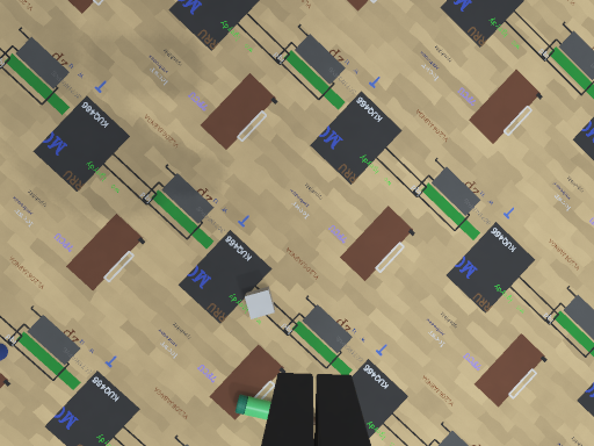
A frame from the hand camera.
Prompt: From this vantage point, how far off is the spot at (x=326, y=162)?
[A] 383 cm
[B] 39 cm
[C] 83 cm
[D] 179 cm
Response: B

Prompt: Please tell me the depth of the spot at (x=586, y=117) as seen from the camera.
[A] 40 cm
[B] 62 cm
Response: A

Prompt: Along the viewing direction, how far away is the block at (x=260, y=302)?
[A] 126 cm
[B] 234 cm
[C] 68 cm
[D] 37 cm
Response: D

